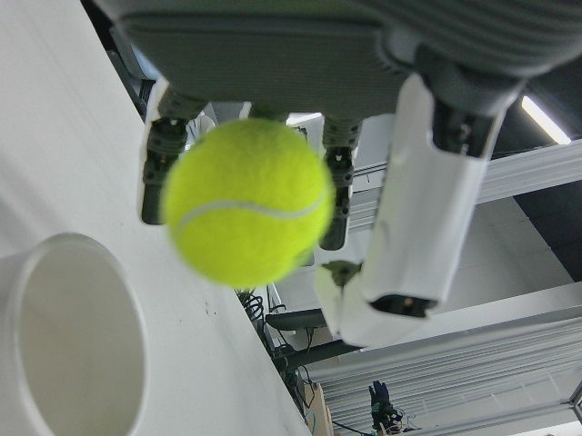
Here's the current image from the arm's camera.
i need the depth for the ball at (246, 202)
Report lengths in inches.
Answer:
4.6 in
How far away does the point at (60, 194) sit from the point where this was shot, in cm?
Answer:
32.5 cm
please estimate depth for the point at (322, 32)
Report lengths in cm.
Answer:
7.6 cm
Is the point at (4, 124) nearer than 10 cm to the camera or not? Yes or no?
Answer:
no
